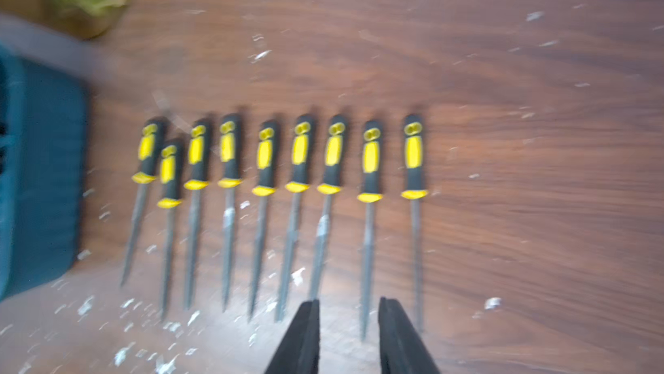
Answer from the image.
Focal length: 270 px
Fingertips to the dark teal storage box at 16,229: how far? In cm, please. 35.1cm
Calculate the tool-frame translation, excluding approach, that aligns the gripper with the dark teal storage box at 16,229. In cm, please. left: 31.0cm, down: 8.4cm
